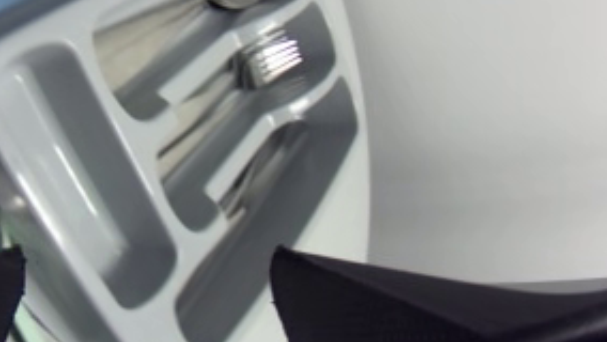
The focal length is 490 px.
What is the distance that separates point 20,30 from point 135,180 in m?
0.084

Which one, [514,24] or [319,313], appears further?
[514,24]

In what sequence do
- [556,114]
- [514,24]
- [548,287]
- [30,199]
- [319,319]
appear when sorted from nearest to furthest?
[319,319] < [30,199] < [548,287] < [514,24] < [556,114]

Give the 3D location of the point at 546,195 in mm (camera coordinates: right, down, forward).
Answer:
(386, 43, 696)

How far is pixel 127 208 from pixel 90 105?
5.5cm

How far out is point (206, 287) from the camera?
0.295m

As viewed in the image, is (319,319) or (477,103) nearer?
(319,319)

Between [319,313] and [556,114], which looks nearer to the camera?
[319,313]

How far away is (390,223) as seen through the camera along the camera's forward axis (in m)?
0.837

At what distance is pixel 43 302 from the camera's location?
0.191 meters

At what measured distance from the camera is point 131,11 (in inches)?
10.15

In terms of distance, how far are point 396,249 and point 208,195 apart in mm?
653

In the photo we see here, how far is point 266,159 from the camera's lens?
1.238 ft

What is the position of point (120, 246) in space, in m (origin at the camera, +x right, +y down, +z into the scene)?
(-0.090, 0.039, 0.230)

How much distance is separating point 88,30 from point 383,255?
30.60 inches

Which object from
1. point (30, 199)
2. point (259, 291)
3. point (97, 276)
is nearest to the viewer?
point (30, 199)

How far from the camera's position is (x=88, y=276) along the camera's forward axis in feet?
0.598

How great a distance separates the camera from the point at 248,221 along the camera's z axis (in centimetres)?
34.6

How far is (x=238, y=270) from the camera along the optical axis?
1.005 feet

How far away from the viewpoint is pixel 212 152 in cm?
30.6

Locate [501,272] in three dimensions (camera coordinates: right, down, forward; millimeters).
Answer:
(363, 179, 811)

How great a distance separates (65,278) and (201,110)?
16.1 cm

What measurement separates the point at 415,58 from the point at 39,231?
576 millimetres
